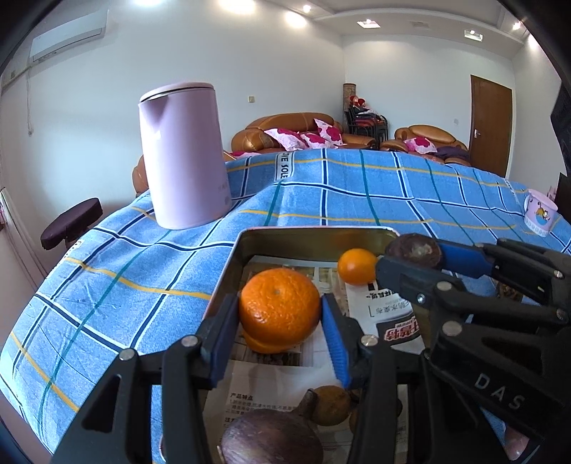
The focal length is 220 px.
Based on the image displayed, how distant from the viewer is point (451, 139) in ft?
7.99

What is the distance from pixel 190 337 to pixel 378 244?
0.18 metres

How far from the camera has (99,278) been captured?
19.2cm

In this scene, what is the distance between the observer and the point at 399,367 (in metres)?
0.06

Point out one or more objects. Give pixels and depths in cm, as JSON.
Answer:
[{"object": "tin", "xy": [313, 240], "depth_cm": 20.7}]

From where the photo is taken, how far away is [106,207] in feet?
4.94

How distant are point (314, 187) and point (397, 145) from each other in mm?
3237

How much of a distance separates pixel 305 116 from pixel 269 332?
3218 millimetres

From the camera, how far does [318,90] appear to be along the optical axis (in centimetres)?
297.8

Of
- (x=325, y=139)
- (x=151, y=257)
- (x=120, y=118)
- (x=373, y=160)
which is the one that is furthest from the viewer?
(x=325, y=139)

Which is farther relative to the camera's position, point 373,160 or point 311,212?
point 373,160

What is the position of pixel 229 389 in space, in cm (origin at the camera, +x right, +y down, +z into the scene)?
(-3.3, 9.7, 12.1)

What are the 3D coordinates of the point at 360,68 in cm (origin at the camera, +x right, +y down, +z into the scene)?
(160.7, -348.2, 304.8)

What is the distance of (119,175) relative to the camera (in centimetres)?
151.0

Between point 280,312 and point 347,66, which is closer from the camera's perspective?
point 280,312

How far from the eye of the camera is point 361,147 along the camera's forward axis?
2.73 meters

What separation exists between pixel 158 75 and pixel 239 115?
3.668 feet

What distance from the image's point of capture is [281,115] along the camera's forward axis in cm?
243.0
